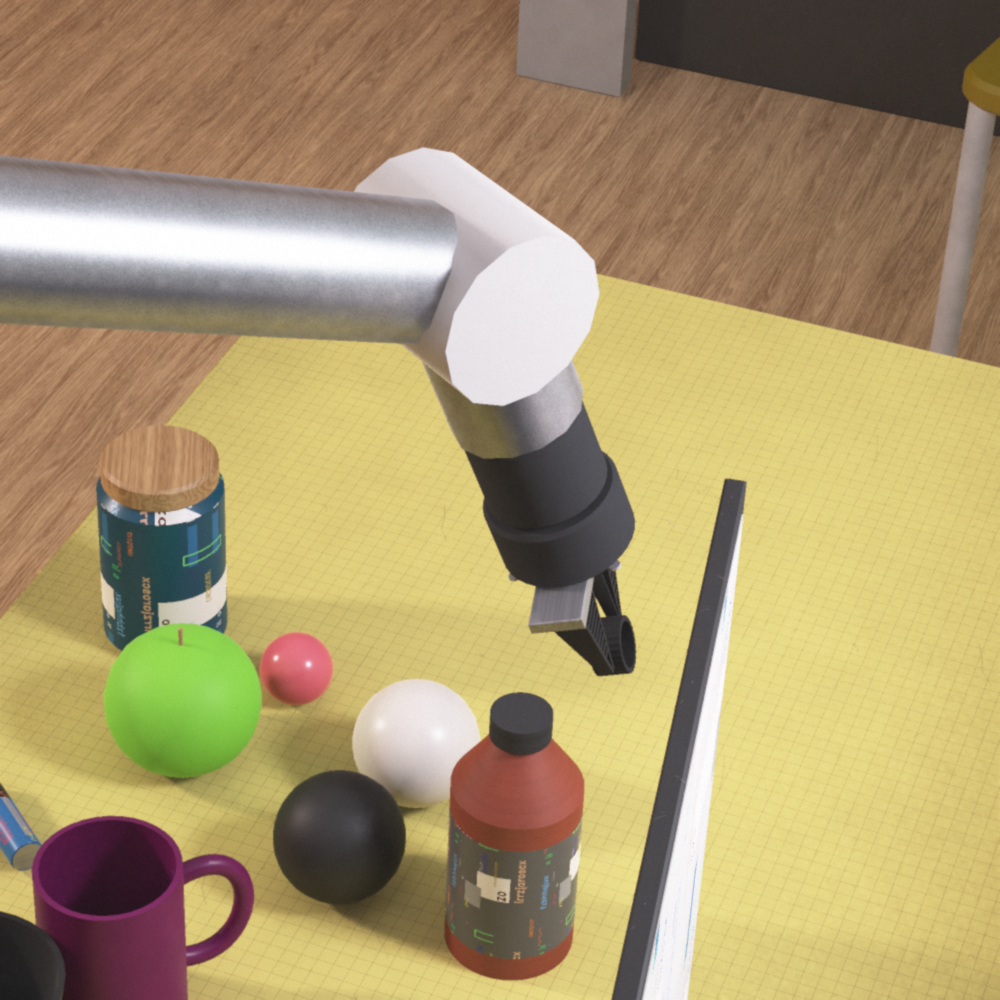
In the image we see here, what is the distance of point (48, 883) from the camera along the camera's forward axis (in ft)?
4.311

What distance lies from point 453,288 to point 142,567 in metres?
0.548

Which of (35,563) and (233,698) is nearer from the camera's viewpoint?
(233,698)

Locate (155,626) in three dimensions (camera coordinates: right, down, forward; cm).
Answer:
(-18.9, 6.9, 153.7)

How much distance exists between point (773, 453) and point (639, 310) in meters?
0.178

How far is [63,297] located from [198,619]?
26.12 inches

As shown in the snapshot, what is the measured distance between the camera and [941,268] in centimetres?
333.1

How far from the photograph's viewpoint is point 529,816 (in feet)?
4.321

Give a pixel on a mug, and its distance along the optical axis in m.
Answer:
(122, 883), 1.343 m

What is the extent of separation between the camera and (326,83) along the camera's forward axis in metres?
3.638

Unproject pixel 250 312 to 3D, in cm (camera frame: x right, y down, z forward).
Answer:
(-8.5, -6.4, 95.3)

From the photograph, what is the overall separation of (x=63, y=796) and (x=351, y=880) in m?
0.183

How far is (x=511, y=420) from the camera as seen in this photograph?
3.500 ft

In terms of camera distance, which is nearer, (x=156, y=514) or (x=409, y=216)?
(x=409, y=216)

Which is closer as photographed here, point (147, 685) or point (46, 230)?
point (46, 230)

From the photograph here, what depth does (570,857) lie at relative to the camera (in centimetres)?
134.7

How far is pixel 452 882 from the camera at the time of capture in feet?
4.471

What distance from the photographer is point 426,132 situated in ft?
11.628
